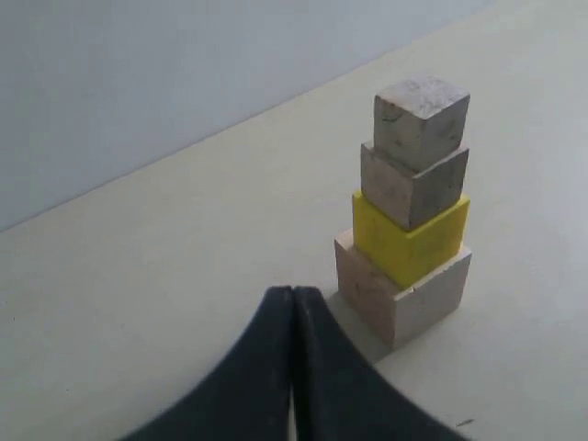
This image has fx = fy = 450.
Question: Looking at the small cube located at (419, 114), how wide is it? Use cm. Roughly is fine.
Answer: Roughly 5 centimetres

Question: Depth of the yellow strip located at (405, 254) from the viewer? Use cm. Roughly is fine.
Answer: Roughly 32 centimetres

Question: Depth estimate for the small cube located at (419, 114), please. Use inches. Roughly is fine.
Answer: Roughly 10 inches

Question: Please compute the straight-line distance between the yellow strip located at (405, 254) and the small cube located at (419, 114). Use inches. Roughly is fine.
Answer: Roughly 4 inches

